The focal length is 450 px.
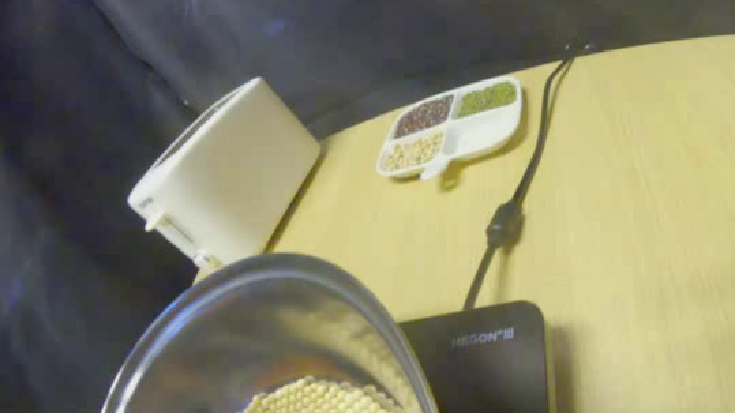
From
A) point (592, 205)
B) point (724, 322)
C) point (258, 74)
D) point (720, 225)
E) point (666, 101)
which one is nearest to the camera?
point (724, 322)

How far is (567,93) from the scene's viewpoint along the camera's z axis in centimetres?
41.2

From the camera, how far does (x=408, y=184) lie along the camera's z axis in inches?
16.13

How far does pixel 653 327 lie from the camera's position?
0.608ft

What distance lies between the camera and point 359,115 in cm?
64.1

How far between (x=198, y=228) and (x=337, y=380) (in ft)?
0.890

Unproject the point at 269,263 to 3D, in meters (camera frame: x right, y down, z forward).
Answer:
(-0.048, 0.028, 0.206)

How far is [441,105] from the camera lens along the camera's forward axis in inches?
18.76

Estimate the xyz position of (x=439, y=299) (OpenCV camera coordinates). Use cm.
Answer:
(4.8, 7.0, 28.5)

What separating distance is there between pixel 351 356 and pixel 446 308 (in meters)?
0.105

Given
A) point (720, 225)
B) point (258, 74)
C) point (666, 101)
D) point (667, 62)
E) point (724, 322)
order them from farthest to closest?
point (258, 74) > point (667, 62) > point (666, 101) > point (720, 225) > point (724, 322)

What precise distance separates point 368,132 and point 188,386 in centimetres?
40.4

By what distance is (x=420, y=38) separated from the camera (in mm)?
532

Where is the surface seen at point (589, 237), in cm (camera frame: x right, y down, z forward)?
(14.3, 2.0, 25.7)

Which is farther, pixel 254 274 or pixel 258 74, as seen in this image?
pixel 258 74

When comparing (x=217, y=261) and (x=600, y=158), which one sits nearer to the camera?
(x=600, y=158)

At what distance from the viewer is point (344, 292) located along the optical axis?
6.50 inches

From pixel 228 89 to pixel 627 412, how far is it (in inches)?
27.24

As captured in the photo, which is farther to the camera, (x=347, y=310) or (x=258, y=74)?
(x=258, y=74)

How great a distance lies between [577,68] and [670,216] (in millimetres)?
293

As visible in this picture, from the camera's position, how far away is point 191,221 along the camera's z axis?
1.342 ft

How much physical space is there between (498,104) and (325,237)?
222mm

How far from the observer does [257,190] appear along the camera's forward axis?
46.0 centimetres
